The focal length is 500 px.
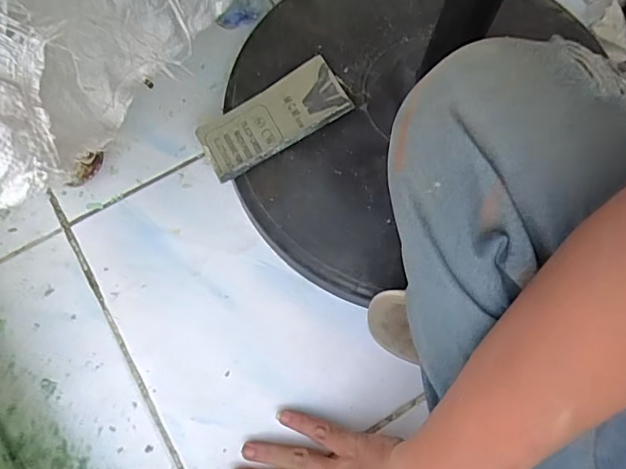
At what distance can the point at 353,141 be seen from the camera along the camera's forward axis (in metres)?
0.45

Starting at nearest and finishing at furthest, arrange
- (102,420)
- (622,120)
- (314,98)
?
(622,120) → (102,420) → (314,98)

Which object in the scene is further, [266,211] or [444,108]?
[266,211]

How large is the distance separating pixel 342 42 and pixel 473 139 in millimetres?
257

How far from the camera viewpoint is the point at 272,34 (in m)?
0.51

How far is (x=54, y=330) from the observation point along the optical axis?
44.5cm

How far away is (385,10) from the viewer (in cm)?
49.7

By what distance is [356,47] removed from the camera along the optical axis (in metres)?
0.48

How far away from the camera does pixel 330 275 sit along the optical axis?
1.414 feet

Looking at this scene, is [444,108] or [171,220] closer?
[444,108]

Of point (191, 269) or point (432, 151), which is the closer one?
point (432, 151)

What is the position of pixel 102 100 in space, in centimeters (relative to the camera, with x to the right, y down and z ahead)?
(-17.2, -11.0, 41.1)

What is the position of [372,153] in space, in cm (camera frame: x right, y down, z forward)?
(5.2, -7.1, 44.2)

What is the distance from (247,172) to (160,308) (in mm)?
146

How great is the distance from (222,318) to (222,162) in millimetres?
144

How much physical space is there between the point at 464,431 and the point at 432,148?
0.508ft

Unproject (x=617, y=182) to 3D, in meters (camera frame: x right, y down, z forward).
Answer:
(0.159, -0.027, 0.261)

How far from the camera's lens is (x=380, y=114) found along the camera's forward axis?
17.72 inches

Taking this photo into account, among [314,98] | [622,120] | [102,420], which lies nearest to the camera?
[622,120]

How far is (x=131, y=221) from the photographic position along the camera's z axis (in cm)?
47.8

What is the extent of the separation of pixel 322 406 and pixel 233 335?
3.83 inches

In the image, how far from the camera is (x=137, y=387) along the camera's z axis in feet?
1.40

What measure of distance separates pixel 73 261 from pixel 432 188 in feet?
1.15
